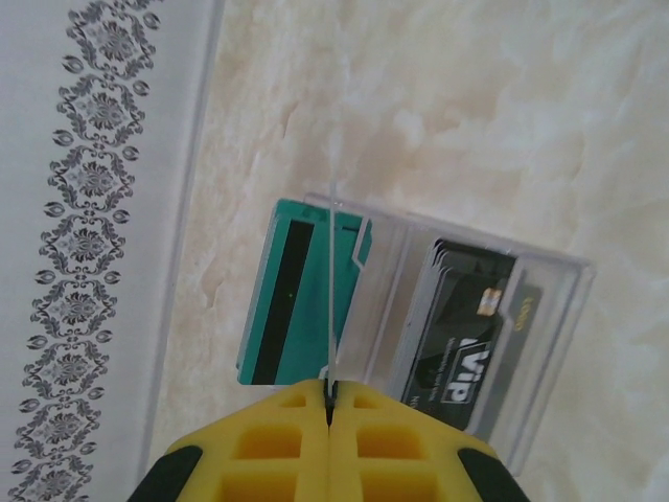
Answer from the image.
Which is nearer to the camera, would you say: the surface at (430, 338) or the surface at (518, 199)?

The surface at (430, 338).

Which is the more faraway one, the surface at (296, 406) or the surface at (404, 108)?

The surface at (404, 108).

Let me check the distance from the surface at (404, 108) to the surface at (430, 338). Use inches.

5.5in.

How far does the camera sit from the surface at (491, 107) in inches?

8.1in.

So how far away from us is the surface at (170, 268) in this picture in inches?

16.4in.

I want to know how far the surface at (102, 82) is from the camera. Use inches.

13.7in.

